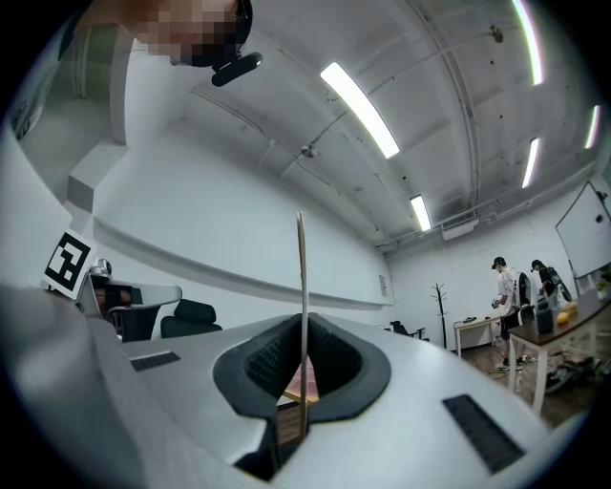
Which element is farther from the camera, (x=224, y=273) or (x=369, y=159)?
(x=369, y=159)

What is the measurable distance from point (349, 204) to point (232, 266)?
2337mm

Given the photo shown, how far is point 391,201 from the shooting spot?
2741 millimetres

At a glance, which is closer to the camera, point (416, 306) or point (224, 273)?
point (224, 273)

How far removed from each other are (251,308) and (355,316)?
6.589 feet

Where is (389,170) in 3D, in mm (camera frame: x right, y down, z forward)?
(1305, -1156, 1963)

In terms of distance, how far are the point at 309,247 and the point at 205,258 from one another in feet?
4.422

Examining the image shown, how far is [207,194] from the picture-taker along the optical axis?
51.14 inches

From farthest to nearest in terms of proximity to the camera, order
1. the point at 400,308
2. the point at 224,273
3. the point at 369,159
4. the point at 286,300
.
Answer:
1. the point at 400,308
2. the point at 369,159
3. the point at 286,300
4. the point at 224,273

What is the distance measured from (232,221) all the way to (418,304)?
464.4cm

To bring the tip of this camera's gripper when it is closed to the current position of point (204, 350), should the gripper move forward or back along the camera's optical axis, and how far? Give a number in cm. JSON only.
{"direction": "back", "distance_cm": 3.8}

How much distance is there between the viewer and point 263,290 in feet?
5.036

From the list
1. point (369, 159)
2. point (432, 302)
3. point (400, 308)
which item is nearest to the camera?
point (369, 159)

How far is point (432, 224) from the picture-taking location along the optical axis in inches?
111.73

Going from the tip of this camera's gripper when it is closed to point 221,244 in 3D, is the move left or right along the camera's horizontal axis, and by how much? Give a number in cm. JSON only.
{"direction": "left", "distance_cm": 81.5}

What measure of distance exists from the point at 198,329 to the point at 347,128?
2654 mm

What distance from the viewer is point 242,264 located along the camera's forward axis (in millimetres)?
1345

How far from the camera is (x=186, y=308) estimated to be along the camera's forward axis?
2.972 ft

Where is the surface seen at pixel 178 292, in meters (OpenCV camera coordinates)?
(-0.189, 0.073, 0.161)

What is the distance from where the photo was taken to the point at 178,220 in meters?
1.031

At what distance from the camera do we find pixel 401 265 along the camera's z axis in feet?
12.762

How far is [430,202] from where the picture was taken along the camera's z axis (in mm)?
2671

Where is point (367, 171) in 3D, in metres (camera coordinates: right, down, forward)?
(1.036, -1.238, 2.226)

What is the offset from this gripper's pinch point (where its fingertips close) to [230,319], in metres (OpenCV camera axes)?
(-0.731, 0.685, 1.083)

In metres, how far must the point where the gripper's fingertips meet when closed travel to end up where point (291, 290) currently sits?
1.788

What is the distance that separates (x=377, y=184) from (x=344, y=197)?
752 mm

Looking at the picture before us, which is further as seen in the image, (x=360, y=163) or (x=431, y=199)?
(x=431, y=199)
